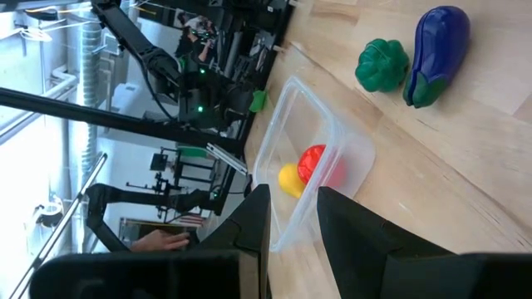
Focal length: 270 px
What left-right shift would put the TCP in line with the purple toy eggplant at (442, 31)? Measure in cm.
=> 11.9 to the right
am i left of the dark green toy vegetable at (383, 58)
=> yep
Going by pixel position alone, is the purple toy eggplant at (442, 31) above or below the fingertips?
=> above
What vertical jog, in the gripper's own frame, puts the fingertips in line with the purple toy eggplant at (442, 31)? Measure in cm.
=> 6.9 up
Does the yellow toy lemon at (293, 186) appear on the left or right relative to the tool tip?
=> right
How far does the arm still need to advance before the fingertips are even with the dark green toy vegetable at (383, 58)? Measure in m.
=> 0.160
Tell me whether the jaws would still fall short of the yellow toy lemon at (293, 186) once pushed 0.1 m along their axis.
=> yep
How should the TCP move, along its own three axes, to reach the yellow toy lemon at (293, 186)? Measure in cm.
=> 2.9 to the right, 11.9 down, 23.3 forward
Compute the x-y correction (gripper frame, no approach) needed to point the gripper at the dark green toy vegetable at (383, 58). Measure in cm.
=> 9.7 to the right, 5.0 up
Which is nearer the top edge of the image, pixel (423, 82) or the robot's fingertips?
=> pixel (423, 82)
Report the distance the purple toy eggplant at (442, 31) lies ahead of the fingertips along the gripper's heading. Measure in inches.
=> 4.6
